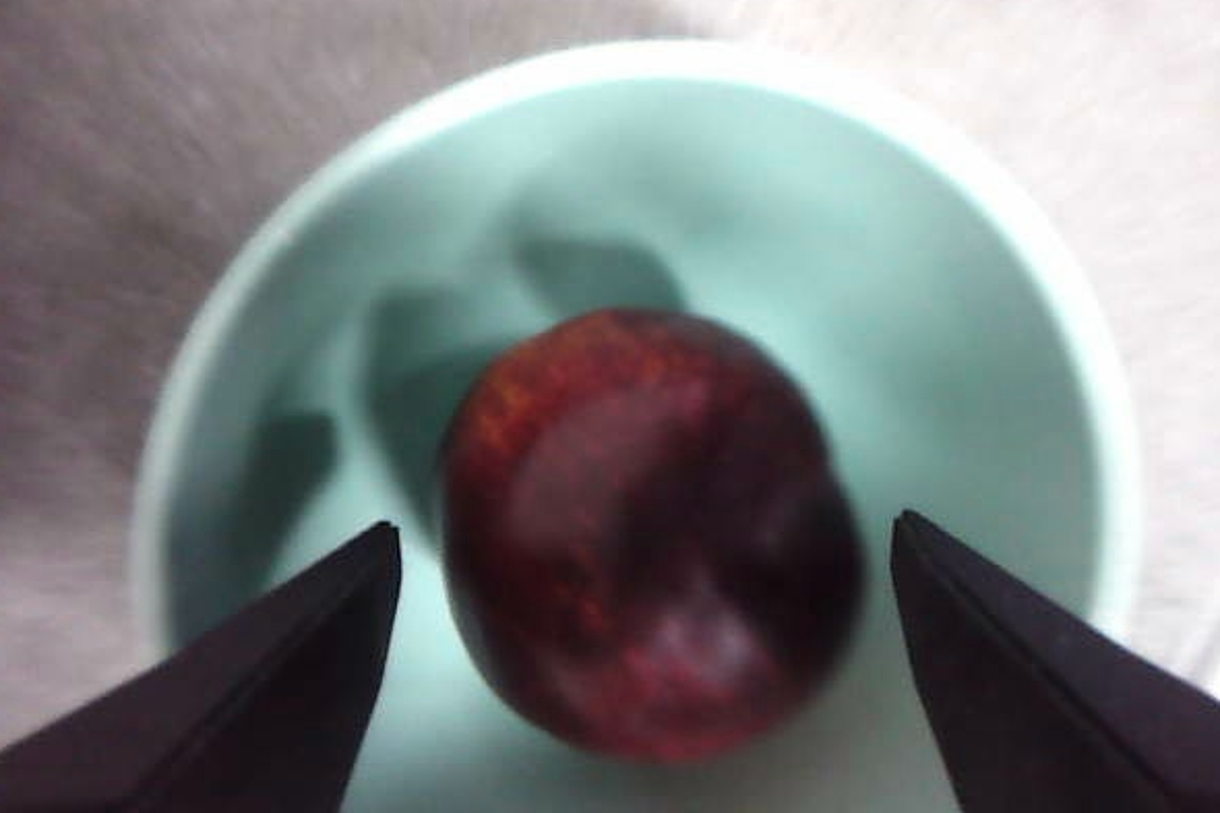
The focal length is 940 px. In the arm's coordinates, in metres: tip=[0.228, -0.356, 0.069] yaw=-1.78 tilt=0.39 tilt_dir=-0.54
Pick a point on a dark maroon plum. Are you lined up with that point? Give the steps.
Dark maroon plum: pixel (646, 534)
Going straight down, the gripper lands at: (657, 543)
Gap right in the picture ≈ -0.003 m
Gap up in the picture ≈ 0.003 m
Picture right, in the arm's axes = (cos(yaw), sin(yaw)) = (cos(-1.78), sin(-1.78)) = (-0.208, -0.978)
Picture up, in the arm's axes = (-sin(yaw), cos(yaw)) = (0.978, -0.208)
Move = gap right · picture right + gap up · picture up = -0.003 · (-0.208, -0.978) + 0.003 · (0.978, -0.208) = (0.004, 0.002) m
Target = tip + move = (0.228, -0.356) + (0.004, 0.002) = (0.232, -0.354) m
Length of the move = √(0.004² + 0.002²) = 0.004 m
Lined up (within 0.02 m)? 0.004 < 0.02, so yes
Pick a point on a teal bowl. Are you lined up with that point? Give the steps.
Teal bowl: pixel (915, 265)
Going straight down, the gripper lands at: (657, 543)
Gap right in the picture ≈ 0.039 m
Gap up in the picture ≈ 0.037 m
Picture right, in the arm's axes = (cos(yaw), sin(yaw)) = (cos(-1.78), sin(-1.78)) = (-0.208, -0.978)
Picture up, in the arm's axes = (-sin(yaw), cos(yaw)) = (0.978, -0.208)
Move = gap right · picture right + gap up · picture up = 0.039 · (-0.208, -0.978) + 0.037 · (0.978, -0.208) = (0.028, -0.046) m
Target = tip + move = (0.228, -0.356) + (0.028, -0.046) = (0.256, -0.402) m
Length of the move = √(0.028² + (-0.046)²) = 0.054 m
Lined up (within 0.02 m)? 0.054 ≥ 0.02, so no
